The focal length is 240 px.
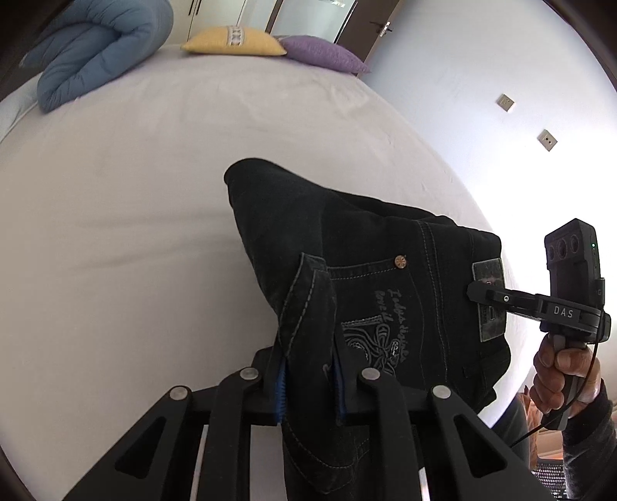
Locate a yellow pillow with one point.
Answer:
(235, 40)

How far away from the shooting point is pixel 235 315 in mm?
213

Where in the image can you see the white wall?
(481, 58)

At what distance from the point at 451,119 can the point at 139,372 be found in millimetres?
1863

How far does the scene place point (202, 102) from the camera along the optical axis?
360 mm

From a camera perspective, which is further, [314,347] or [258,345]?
[258,345]

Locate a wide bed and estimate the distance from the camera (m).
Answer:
[154, 185], 0.243 m

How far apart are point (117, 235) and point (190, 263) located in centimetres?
10.1

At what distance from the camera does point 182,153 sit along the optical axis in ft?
0.922

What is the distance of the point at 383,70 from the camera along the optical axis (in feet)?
5.247

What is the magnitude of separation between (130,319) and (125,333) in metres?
0.015

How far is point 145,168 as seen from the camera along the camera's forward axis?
9.82 inches

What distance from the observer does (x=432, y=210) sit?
1.307ft

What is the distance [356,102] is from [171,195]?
631 millimetres

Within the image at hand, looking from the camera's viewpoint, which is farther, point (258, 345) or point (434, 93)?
point (434, 93)

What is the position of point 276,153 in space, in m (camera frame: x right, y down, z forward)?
(-0.044, -0.170, 0.336)

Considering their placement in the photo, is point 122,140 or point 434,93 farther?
point 434,93

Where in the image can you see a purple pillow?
(328, 53)

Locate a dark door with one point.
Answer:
(380, 23)

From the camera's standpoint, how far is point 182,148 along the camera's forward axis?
0.285 metres

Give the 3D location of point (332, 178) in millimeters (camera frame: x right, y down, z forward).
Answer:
(41, -132, 345)

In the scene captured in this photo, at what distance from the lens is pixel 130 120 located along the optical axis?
0.286 meters

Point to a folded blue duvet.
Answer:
(96, 50)
